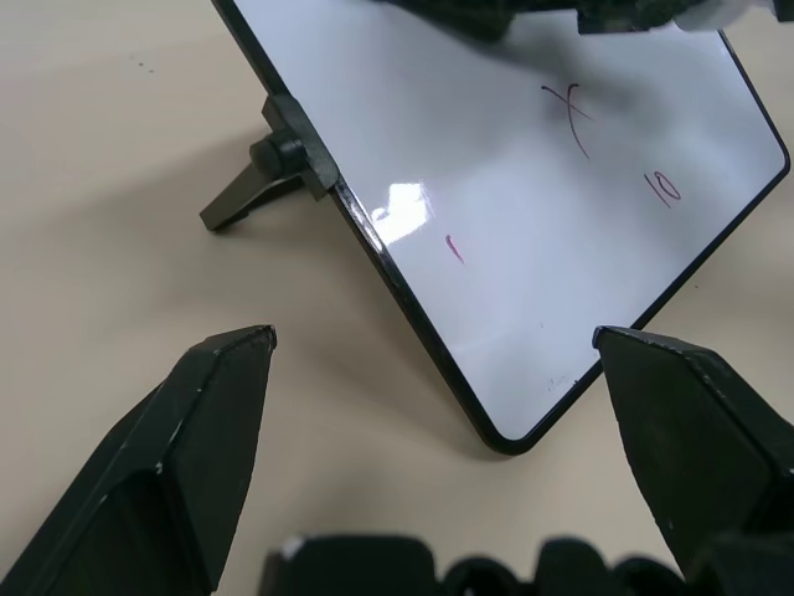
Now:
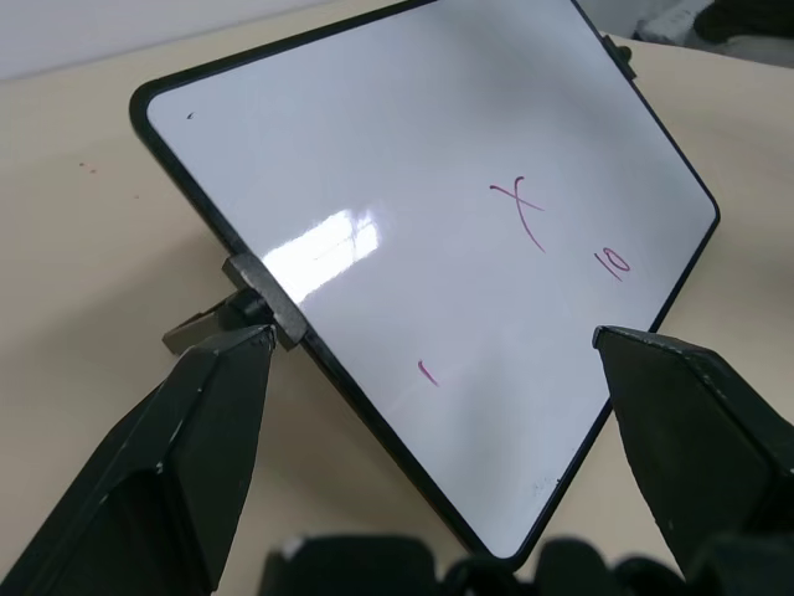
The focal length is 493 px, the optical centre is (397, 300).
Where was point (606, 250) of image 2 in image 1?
[657, 174]
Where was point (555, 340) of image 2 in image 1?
[591, 248]
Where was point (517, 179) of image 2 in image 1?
[572, 86]
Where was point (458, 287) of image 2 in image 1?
[496, 175]
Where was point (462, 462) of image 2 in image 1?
[479, 341]
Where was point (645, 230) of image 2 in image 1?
[703, 164]
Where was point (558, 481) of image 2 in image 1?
[576, 382]
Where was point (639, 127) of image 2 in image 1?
[712, 60]
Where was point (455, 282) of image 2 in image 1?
[494, 170]
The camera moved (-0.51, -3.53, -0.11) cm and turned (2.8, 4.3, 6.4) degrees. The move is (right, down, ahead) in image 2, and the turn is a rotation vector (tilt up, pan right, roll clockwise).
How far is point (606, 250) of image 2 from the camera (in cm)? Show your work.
Same point in image 1: (657, 174)
Lens distortion: small
With the camera's turn undone = (657, 174) rotated by (-2.8, -4.3, -6.4) degrees = (595, 178)
Shift in y = 178 − 250 = -72 px
Pixels from centre = 178 − 300 = -122 px
Depth = (focal length × move down − pixels from centre × move ahead) ÷ shift = (493 × (-3.53) − (-122) × (-0.11)) ÷ (-72) = (-1740.29 − 13.42) ÷ (-72) = -1753.71 ÷ (-72) = 24.4 cm
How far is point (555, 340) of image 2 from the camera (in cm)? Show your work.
Same point in image 1: (591, 248)
Lens distortion: small
With the camera's turn undone = (591, 248) rotated by (-2.8, -4.3, -6.4) degrees = (543, 255)
Shift in y = 255 − 340 = -85 px
Pixels from centre = 255 − 300 = -45 px
Depth = (focal length × move down − pixels from centre × move ahead) ÷ shift = (493 × (-3.53) − (-45) × (-0.11)) ÷ (-85) = (-1740.29 − 4.95) ÷ (-85) = -1745.24 ÷ (-85) = 20.5 cm
